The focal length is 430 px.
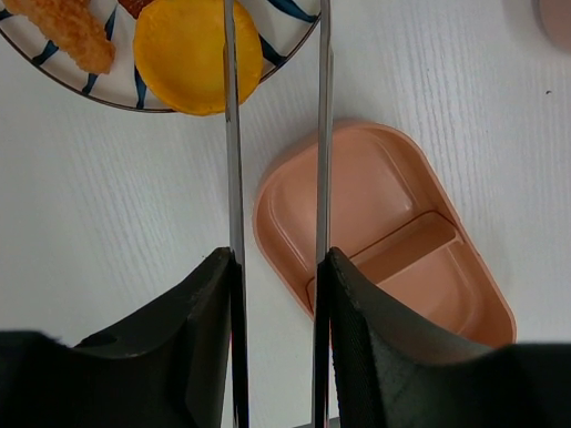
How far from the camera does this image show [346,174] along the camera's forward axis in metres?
0.269

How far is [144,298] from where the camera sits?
29.2 cm

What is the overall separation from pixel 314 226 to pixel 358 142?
0.060m

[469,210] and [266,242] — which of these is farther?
[469,210]

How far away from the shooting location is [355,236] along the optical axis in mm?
282

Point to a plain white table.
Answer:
(49,214)

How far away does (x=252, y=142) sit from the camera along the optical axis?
26.3 centimetres

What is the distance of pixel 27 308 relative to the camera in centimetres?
28.9

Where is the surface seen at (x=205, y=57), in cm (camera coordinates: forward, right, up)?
(21.3, -4.0, 7.8)

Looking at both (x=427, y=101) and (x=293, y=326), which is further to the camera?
(x=293, y=326)

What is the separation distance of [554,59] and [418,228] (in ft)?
0.426

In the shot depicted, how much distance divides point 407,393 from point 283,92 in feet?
0.733

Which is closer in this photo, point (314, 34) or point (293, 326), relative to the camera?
point (314, 34)

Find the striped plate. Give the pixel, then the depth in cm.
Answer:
[116, 83], 23.9 cm

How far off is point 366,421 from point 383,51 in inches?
8.72

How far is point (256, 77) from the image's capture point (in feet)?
0.725

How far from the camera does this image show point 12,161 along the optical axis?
0.845 feet

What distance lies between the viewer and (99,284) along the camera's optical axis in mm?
287

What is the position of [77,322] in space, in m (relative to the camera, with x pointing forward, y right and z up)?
(0.294, -0.143, -0.074)
